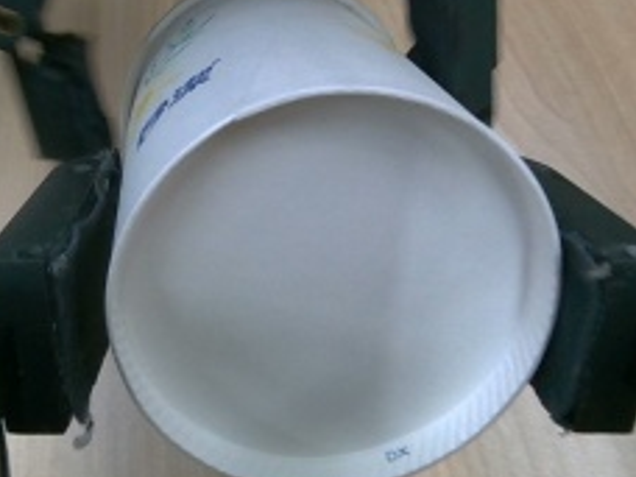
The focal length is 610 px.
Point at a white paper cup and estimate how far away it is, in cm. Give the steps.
Pixel: (336, 252)
Edges: (121, 214), (557, 261)
Size in the image = √((557 − 121)² + (261 − 214)²) = 439 px
Actual size ≈ 5.2 cm
Distance = focal length × actual size ÷ size in the image = 610 × 5.2 ÷ 439 = 7.2 cm
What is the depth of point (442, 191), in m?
0.070
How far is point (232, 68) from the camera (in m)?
0.076
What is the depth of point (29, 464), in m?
0.190
